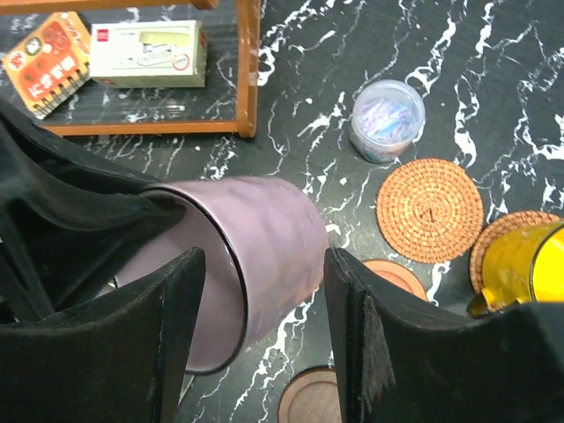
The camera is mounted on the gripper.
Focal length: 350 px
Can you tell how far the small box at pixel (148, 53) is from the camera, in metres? 0.334
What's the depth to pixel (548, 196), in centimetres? 31.8
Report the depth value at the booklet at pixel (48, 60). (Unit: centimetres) 37.5
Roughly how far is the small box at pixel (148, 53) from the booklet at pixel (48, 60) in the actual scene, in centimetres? 13.2
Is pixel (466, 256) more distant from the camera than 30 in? No.
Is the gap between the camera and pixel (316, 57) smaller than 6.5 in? No.
